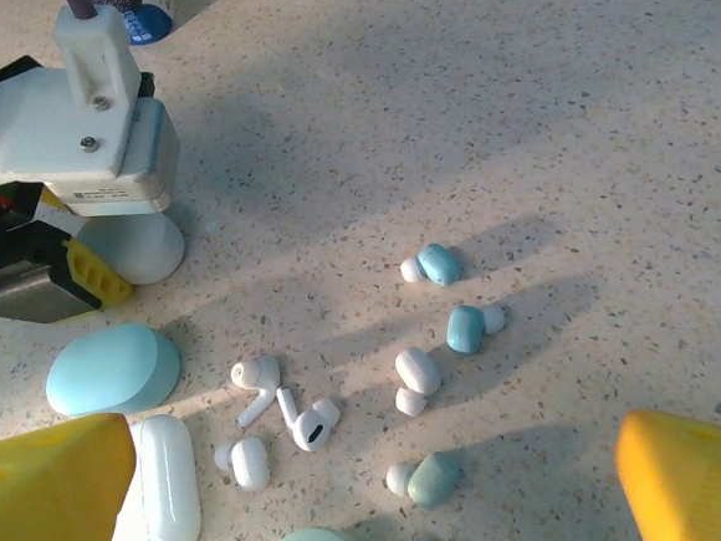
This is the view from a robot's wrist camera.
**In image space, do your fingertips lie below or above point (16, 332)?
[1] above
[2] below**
[2]

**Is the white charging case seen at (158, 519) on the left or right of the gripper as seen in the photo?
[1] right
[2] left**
[2]

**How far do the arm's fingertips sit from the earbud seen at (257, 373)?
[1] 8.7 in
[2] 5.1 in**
[2]

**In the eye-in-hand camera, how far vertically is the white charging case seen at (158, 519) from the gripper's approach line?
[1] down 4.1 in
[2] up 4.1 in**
[1]

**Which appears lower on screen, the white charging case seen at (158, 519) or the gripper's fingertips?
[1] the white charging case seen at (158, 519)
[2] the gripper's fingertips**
[1]

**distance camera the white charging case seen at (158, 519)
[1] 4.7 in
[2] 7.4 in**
[2]

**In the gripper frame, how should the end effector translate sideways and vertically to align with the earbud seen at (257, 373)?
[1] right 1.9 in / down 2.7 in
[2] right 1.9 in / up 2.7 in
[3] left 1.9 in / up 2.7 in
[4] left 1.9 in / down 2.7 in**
[4]

